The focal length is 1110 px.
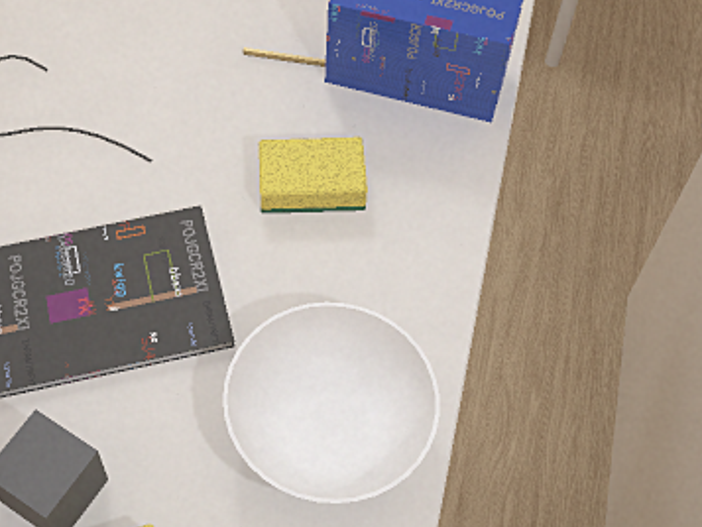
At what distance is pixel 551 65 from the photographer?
2.197 m

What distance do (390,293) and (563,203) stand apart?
1176 millimetres

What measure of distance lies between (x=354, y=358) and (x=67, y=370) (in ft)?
0.732

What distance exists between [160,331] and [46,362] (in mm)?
92

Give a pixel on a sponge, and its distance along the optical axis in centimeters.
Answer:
[311, 175], 93.7 centimeters

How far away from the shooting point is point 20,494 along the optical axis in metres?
0.755

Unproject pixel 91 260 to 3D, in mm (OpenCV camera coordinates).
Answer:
(-214, -2, 907)

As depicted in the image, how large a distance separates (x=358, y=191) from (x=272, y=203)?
0.074m

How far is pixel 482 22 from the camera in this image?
93.5 centimetres

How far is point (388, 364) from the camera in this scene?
86.1cm

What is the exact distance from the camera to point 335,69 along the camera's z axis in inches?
39.76

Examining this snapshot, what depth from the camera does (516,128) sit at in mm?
2117

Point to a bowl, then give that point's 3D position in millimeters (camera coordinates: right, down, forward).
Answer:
(331,402), at (-16, 106, 861)

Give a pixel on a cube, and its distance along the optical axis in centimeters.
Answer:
(48, 476), 76.3 centimeters

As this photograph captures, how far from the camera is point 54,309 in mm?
882

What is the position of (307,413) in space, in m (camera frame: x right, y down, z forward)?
(-0.033, 0.114, 0.855)

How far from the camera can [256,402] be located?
84.4 cm
